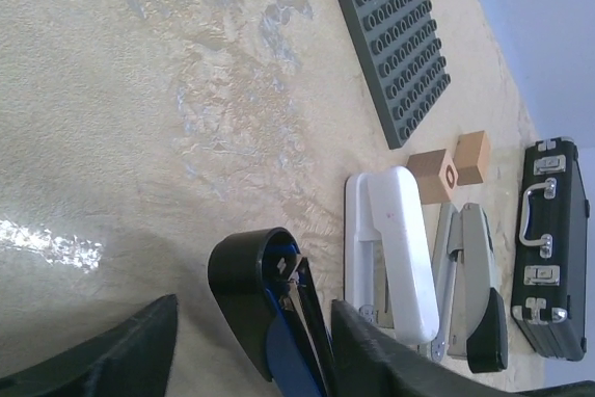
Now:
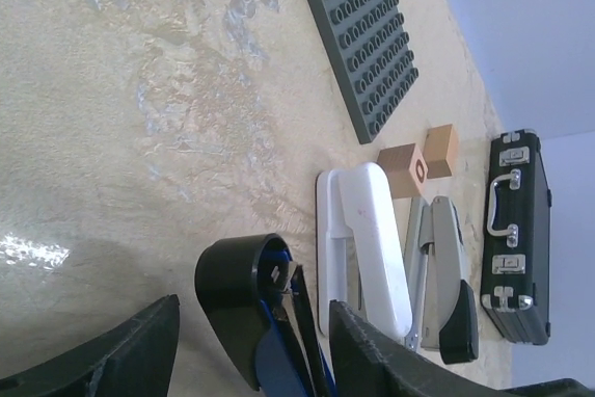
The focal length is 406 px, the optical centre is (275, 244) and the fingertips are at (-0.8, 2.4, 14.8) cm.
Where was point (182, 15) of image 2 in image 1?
[220, 22]
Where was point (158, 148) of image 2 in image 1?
[194, 148]
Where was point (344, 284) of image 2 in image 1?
[371, 287]
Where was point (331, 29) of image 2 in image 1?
[364, 35]
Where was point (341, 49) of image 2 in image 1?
[372, 55]
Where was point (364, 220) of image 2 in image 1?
[393, 224]
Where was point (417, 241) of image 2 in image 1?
[446, 247]
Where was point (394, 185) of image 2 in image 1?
[423, 190]
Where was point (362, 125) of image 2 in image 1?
[393, 130]
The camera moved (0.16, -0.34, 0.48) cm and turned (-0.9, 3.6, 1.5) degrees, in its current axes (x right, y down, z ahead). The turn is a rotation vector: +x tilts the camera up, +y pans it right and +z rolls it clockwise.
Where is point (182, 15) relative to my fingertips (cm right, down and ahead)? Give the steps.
Same point in image 1: (220, 22)
Lens distortion: small
With the camera's turn undone = (220, 22) rotated by (0.9, -3.6, -1.5) degrees = (187, 13)
Disparity in x = 187 − 182 = 5 px, too small to triangulate
Depth by eye ≈ 17.7 cm
Right of the camera = (x − centre x) × depth / focal length = (182 − 275) × 17.7 / 406 = -4.1 cm
Down from the camera = (y − centre y) × depth / focal length = (15 − 244) × 17.7 / 406 = -10.0 cm
From the fingertips = (right, down, depth) − fingertips = (-4.1, -10.0, 17.7) − (-0.8, 2.4, 14.8) = (-3.3, -12.4, 2.9) cm
Would closing now pinch that exact spot? no
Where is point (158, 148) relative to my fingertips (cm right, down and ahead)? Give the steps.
Same point in image 1: (194, 148)
Lens distortion: small
With the camera's turn undone = (194, 148) rotated by (0.9, -3.6, -1.5) degrees = (164, 142)
Disparity in x = 164 − 158 = 6 px, too small to triangulate
Depth by eye ≈ 16.5 cm
Right of the camera = (x − centre x) × depth / focal length = (158 − 275) × 16.5 / 406 = -4.8 cm
Down from the camera = (y − centre y) × depth / focal length = (148 − 244) × 16.5 / 406 = -3.9 cm
From the fingertips = (right, down, depth) − fingertips = (-4.8, -3.9, 16.5) − (-0.8, 2.4, 14.8) = (-4.0, -6.3, 1.7) cm
Would closing now pinch that exact spot? no
